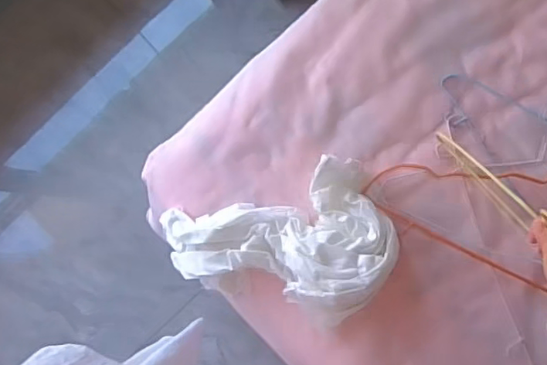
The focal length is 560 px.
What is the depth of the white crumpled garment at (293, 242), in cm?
77.8
